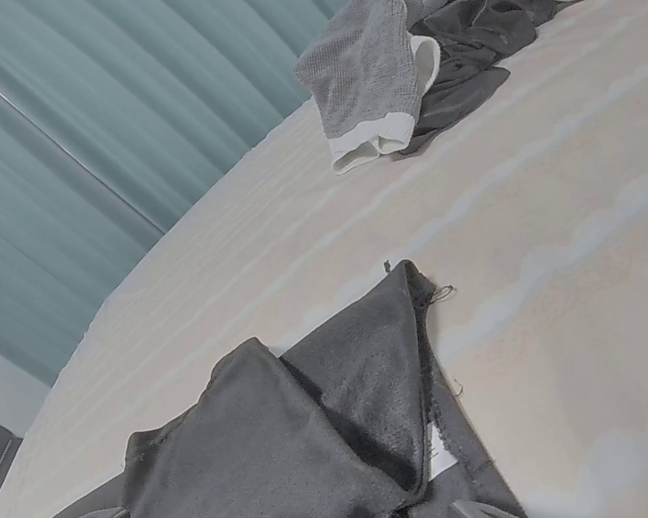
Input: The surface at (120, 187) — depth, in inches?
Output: about 60.8 in
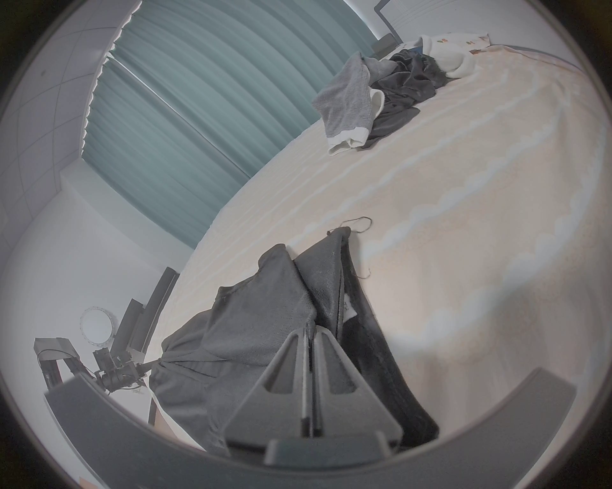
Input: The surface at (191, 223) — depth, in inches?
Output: about 81.6 in
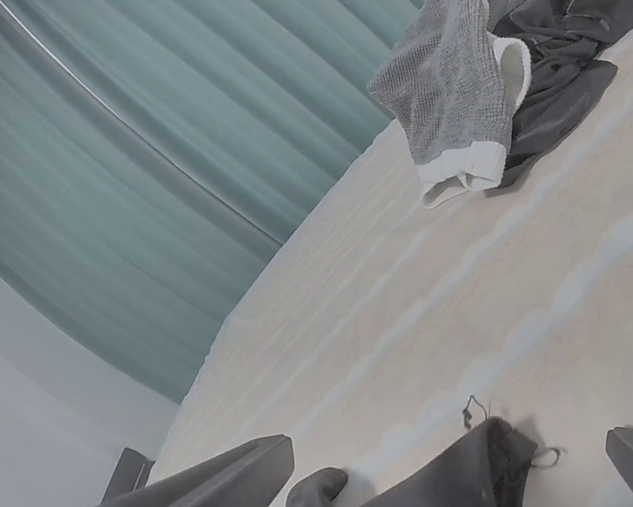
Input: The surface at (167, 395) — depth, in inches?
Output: about 102.8 in
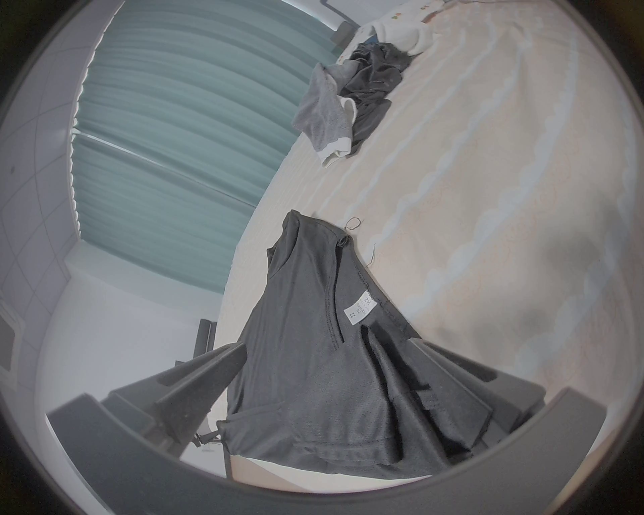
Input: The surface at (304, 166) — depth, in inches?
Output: about 21.0 in
